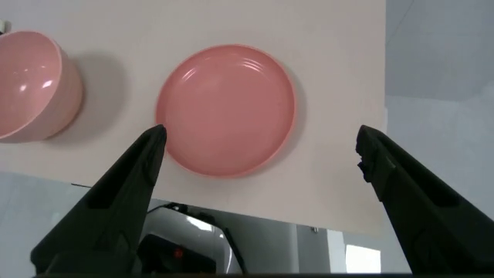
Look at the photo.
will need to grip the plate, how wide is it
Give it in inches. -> 6.7 inches
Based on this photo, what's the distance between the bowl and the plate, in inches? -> 11.1 inches
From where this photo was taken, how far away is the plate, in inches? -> 12.6 inches
